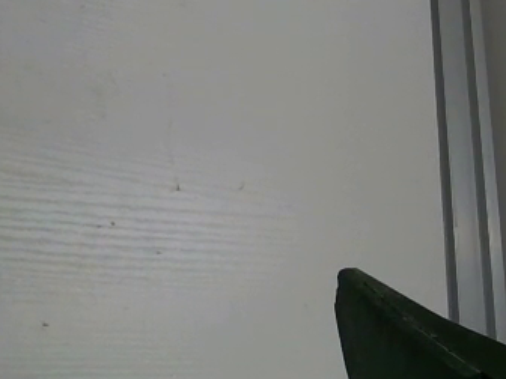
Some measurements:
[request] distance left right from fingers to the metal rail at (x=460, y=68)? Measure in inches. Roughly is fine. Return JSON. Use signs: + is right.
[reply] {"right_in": 8}
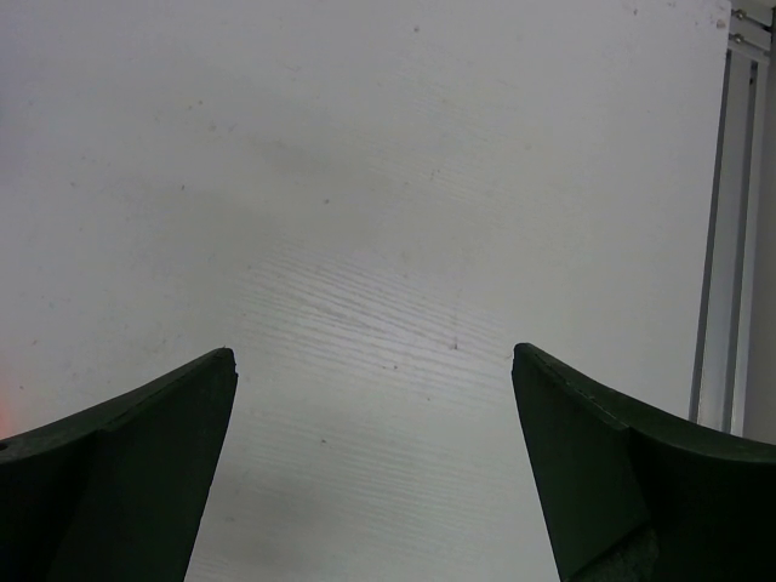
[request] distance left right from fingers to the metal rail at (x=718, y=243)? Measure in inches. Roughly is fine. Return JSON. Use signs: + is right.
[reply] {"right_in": 11}
